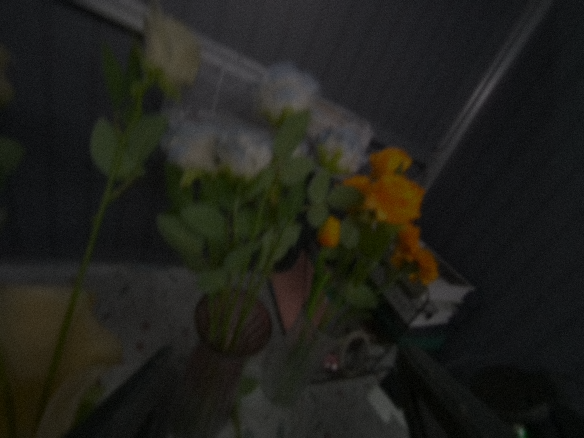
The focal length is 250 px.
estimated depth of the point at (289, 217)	13 inches
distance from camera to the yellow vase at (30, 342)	9 inches
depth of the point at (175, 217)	12 inches
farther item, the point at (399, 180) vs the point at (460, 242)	the point at (460, 242)
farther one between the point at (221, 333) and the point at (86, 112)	the point at (86, 112)
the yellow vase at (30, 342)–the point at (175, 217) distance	7 inches
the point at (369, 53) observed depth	21 inches
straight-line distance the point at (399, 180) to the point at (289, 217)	6 inches
